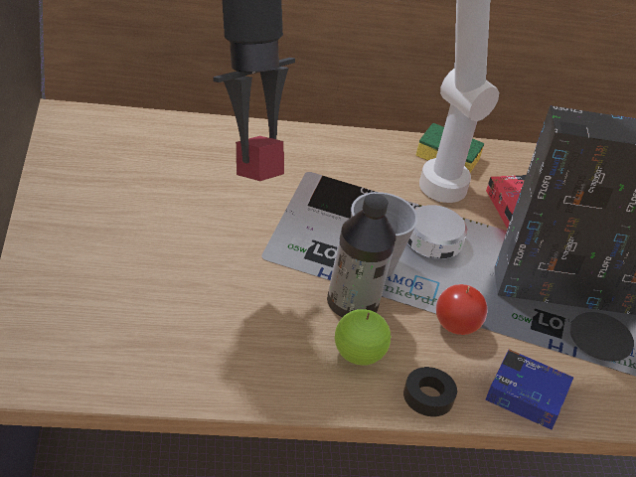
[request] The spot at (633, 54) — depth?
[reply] around 1.88 metres
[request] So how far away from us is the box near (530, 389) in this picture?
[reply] around 1.32 metres
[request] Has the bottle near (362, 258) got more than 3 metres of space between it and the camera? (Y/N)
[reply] N
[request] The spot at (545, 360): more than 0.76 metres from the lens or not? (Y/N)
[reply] Y
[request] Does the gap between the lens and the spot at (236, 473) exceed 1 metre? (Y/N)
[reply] Y
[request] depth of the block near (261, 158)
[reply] around 1.30 metres
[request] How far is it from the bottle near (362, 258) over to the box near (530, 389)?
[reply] around 0.26 metres
